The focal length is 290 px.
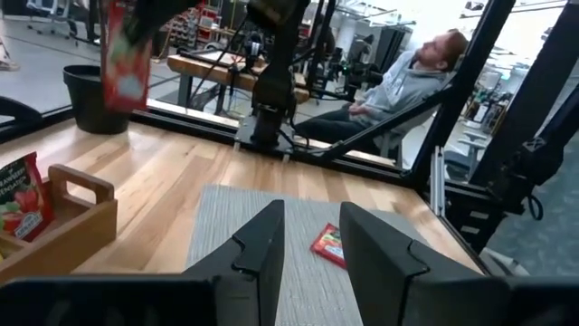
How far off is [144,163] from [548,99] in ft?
8.147

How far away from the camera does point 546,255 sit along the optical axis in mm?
2038

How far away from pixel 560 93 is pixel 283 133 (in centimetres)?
220.1

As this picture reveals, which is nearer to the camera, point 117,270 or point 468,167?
point 117,270

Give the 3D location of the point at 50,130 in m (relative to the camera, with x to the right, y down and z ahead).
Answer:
(-0.405, -0.059, 0.484)

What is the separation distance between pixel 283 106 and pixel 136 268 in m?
0.410

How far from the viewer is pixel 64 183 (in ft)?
0.982

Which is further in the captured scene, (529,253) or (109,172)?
(529,253)

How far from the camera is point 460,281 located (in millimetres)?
46

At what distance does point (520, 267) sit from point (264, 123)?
250.2cm

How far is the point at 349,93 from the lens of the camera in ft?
6.025

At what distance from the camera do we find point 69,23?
4655 mm

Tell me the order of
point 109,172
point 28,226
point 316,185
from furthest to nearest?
point 316,185 > point 109,172 > point 28,226

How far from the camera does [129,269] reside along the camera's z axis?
0.927 feet

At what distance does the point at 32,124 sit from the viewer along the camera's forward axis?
466 millimetres

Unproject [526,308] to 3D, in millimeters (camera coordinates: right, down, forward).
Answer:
(29, 18, 36)

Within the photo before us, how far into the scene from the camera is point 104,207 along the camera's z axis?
0.283 meters
